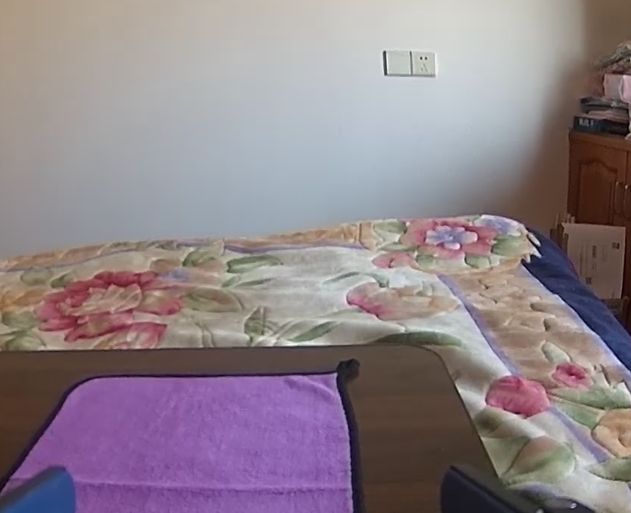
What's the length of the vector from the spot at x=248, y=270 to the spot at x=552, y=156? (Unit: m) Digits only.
1.31
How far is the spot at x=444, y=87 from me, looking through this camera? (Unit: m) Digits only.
1.73
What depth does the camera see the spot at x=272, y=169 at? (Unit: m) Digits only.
1.78
